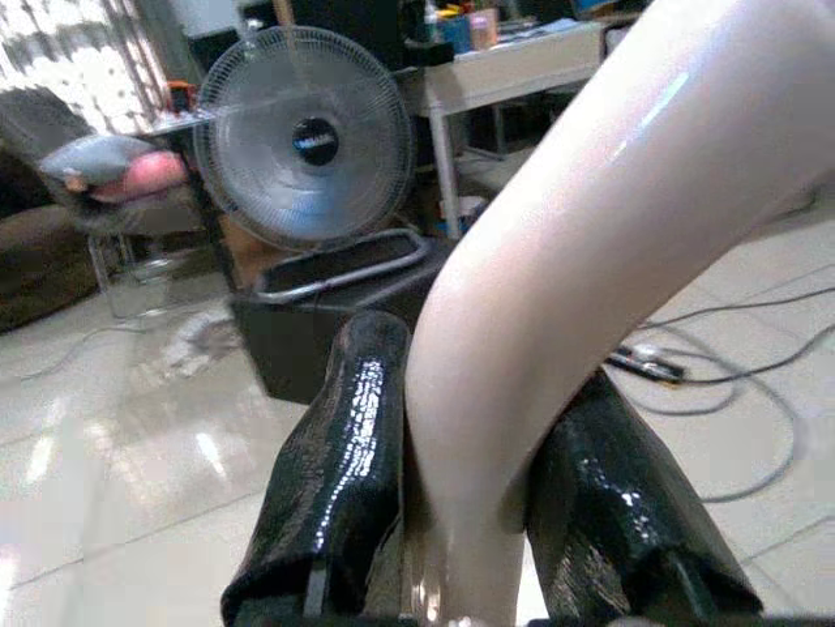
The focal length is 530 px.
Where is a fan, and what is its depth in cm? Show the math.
Location: (303, 146)
Edge pixels: (207, 186), (409, 125)
Apparent size = √((409 − 207)² + (186 − 125)²) = 211 px
Real size ≈ 42.5 cm
Distance from the camera = focal length × real size ÷ apparent size = 530 × 42.5 ÷ 211 = 106.8 cm
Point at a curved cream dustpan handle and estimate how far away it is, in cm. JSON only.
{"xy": [699, 127], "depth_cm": 7.6}
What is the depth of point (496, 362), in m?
0.060
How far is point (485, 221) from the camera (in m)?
0.065
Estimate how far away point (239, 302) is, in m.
1.170
